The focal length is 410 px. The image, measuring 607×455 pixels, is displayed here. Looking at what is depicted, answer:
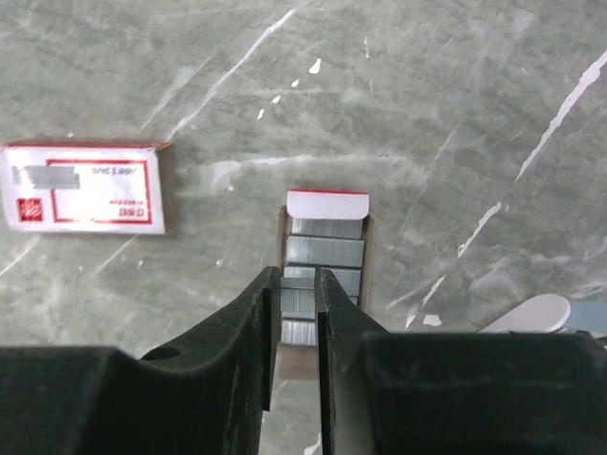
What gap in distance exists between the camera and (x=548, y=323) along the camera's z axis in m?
0.171

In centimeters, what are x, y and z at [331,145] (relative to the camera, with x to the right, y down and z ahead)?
(1.2, -3.6, 18.0)

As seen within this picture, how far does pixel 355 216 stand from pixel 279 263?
44mm

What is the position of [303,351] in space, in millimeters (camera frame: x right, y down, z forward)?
(0, 60, 201)

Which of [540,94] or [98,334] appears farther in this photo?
[98,334]

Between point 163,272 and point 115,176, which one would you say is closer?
point 115,176

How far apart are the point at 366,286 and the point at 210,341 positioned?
0.123 m

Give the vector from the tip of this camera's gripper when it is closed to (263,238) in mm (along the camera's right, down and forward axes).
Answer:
(-17, -13, 42)

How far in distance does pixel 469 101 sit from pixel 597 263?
0.098 meters

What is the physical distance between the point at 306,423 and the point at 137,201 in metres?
0.140

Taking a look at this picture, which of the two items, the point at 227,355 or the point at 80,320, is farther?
the point at 80,320

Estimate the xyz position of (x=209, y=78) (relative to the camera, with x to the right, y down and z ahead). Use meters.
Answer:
(-0.040, -0.064, 0.176)

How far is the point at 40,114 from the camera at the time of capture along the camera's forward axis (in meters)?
0.183

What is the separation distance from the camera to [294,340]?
0.200 meters

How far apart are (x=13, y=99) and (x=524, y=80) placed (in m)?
0.221

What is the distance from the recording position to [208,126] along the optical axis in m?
0.181

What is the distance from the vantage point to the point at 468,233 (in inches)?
7.36

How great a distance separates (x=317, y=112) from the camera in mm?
177

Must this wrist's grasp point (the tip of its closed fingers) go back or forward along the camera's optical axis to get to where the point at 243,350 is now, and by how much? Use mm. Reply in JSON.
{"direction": "back", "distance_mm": 72}

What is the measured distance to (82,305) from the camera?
0.669 feet

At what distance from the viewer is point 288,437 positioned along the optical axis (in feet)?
0.713

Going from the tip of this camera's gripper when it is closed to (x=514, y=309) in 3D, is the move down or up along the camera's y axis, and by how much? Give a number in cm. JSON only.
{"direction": "down", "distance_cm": 2.1}

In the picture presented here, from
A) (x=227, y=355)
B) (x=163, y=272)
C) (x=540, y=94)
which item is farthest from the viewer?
(x=163, y=272)

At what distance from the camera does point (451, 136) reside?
177mm

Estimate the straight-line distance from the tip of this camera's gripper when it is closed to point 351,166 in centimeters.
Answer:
6.0

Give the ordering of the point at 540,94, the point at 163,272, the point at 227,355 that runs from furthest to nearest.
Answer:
the point at 163,272
the point at 540,94
the point at 227,355

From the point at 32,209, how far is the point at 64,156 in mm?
28
